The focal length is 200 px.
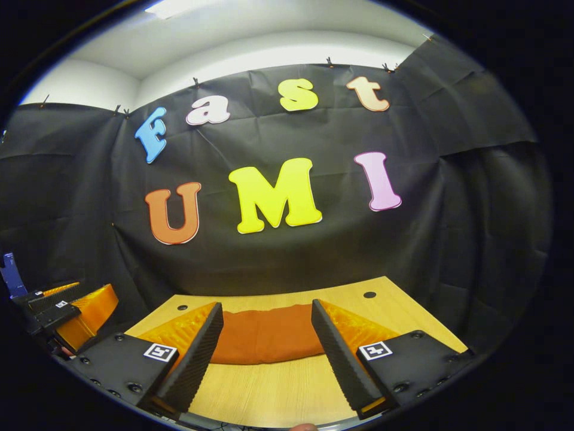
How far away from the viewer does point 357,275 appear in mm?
782

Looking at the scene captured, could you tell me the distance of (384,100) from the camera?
762mm

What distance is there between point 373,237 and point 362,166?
1.155 ft

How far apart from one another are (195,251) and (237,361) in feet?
1.769

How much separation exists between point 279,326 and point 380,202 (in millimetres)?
692

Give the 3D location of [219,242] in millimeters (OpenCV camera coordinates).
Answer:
(-278, 124, 748)

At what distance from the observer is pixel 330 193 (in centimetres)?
76.0

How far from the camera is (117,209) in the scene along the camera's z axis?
70.1 centimetres

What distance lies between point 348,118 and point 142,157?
1009mm

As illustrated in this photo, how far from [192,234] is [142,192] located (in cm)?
35.6

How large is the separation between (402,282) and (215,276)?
0.908 m

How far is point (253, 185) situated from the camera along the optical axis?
0.750 metres

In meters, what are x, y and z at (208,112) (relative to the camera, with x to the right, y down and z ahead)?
(-0.356, -0.557, 0.732)

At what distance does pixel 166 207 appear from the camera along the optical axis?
0.716 m

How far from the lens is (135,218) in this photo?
0.705 m

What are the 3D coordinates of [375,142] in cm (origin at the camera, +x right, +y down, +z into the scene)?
(42.3, -38.3, 77.3)

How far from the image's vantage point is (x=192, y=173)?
734mm

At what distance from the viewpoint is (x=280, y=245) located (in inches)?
29.54
